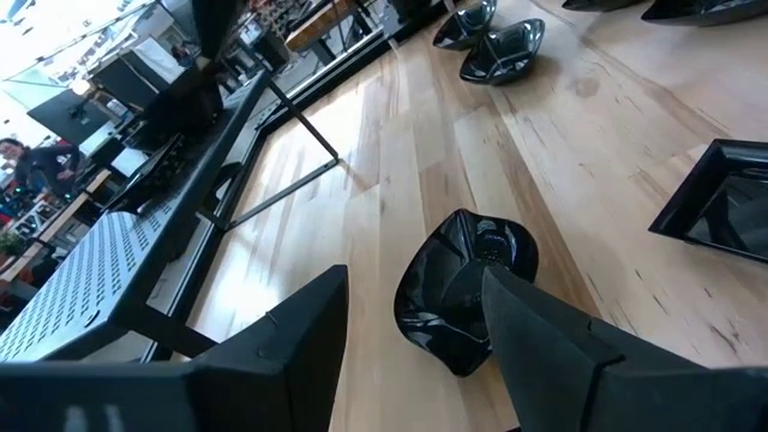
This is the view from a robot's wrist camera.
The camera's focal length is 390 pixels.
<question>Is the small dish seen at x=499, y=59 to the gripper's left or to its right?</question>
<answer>right</answer>
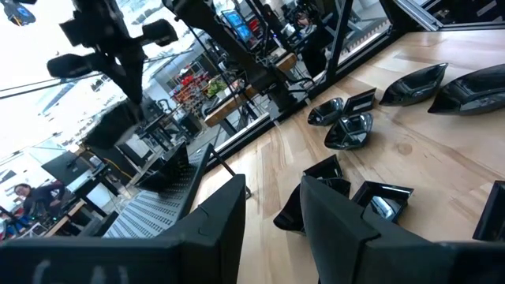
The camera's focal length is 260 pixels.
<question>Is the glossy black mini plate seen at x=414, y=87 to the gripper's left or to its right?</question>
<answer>right</answer>
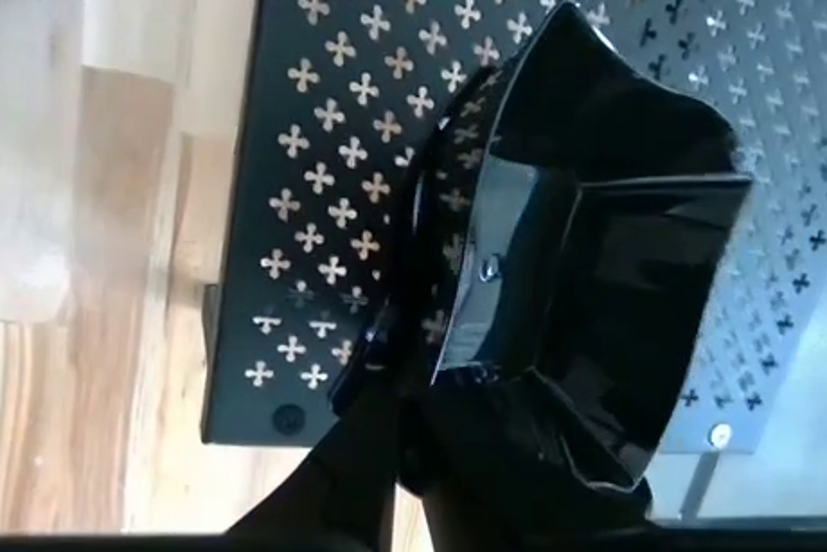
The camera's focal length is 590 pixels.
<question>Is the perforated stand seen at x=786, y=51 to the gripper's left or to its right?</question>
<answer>right</answer>
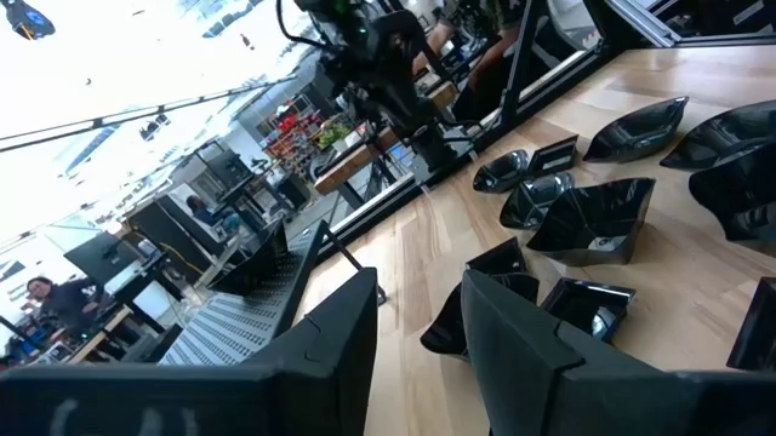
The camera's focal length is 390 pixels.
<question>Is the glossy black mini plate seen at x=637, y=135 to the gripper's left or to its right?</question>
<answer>right</answer>
